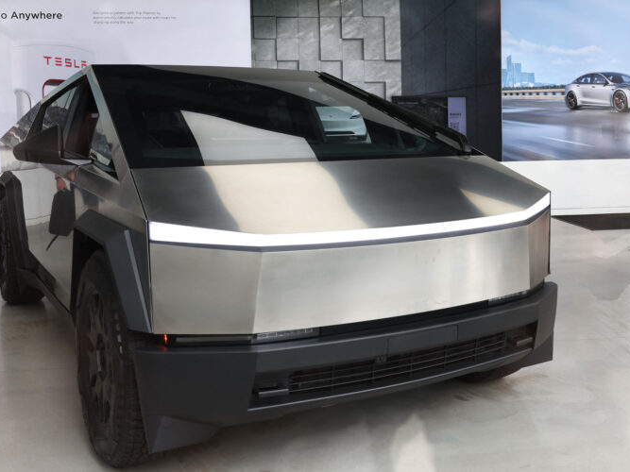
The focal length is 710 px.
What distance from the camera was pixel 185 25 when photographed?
753 centimetres

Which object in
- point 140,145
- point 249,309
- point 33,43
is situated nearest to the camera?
point 249,309

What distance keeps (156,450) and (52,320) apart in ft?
7.15

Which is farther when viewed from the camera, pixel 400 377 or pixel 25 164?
pixel 25 164

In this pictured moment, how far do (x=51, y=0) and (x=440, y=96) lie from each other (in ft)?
14.4

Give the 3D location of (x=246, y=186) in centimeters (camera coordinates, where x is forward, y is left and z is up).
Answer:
(190, 19, 13)

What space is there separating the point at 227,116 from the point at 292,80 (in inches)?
20.9

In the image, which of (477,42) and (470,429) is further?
(477,42)

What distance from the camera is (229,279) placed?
1698 millimetres

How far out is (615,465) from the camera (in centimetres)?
203

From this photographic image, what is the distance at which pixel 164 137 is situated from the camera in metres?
2.12

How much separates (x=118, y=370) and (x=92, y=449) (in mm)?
488

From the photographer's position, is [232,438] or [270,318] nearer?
[270,318]

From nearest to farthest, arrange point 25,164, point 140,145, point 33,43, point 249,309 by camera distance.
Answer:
point 249,309
point 140,145
point 25,164
point 33,43

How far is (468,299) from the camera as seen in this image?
197 cm

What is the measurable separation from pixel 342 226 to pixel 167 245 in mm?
441

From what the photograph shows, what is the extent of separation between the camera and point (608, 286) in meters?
4.36

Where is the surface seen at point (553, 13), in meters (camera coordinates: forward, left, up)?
(8.09, -2.72, 2.53)

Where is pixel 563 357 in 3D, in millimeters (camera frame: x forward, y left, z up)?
(2995, -1046, -511)

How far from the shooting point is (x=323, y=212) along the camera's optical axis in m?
1.83

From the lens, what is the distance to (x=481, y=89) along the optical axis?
8.12 meters

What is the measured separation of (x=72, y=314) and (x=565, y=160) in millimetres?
7103

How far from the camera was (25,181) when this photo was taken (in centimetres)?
313
